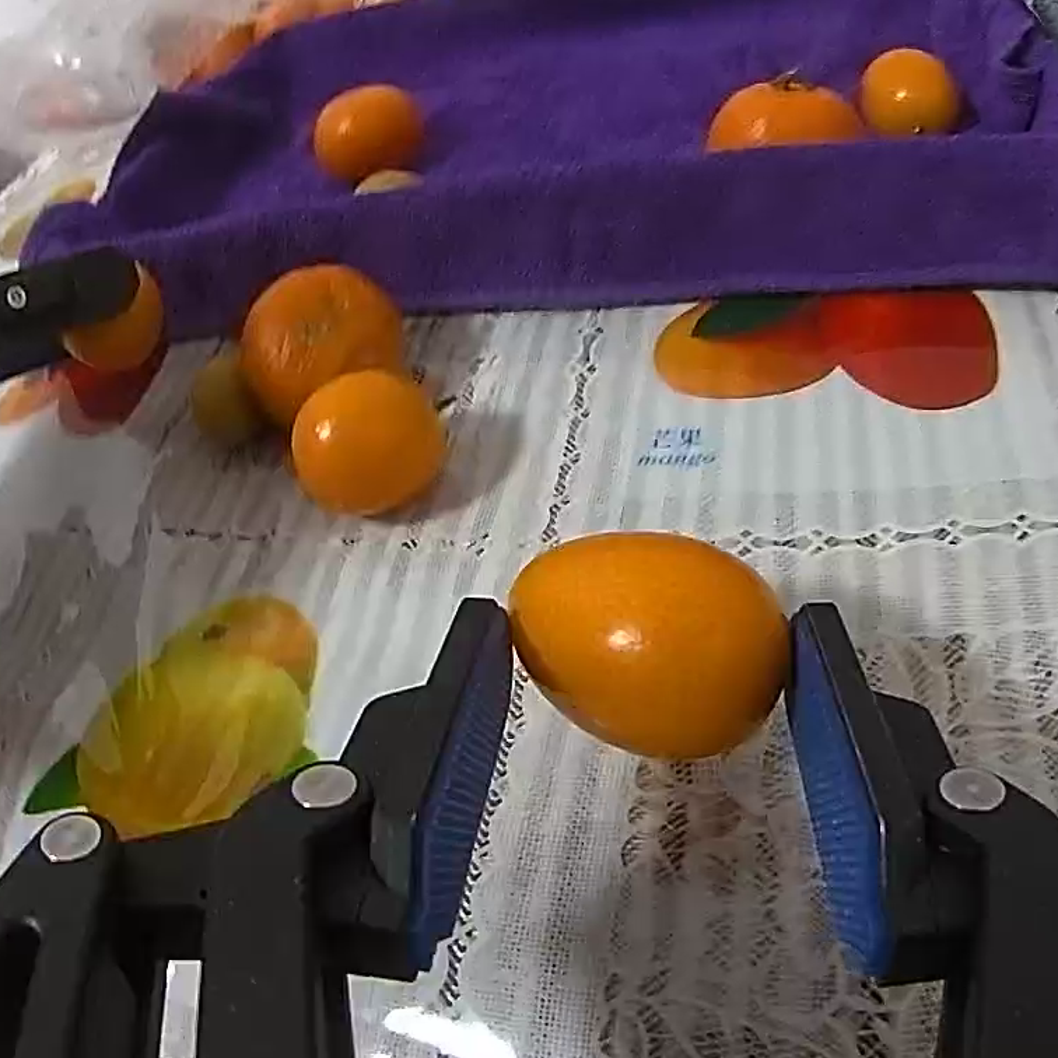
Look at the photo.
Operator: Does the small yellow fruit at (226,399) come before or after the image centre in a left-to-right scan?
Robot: Before
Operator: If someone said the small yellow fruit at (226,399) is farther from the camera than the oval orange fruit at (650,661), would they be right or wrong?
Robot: Right
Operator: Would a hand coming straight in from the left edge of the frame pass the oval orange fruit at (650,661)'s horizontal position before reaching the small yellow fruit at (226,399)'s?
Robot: No
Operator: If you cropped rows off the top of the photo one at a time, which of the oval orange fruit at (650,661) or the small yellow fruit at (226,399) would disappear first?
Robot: The small yellow fruit
